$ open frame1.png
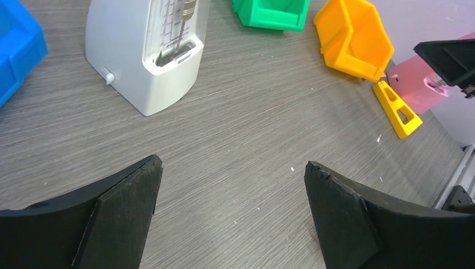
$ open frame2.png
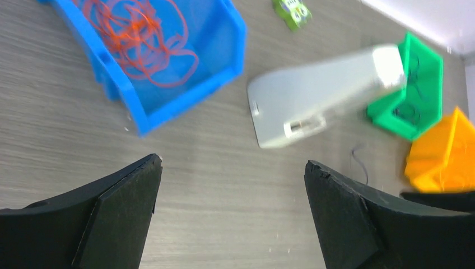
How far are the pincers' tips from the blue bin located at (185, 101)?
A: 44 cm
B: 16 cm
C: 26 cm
B
